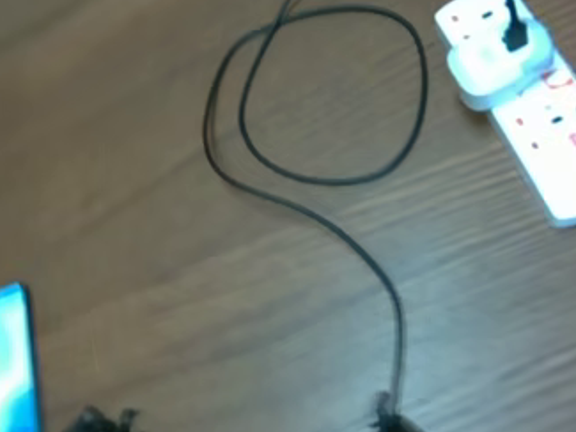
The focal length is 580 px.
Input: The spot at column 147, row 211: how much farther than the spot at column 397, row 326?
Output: 10.5 cm
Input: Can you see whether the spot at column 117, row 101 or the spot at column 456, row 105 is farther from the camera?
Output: The spot at column 117, row 101
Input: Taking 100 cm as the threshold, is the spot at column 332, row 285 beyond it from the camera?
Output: No
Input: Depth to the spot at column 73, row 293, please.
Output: 54.0 cm
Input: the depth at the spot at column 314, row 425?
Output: 43.3 cm
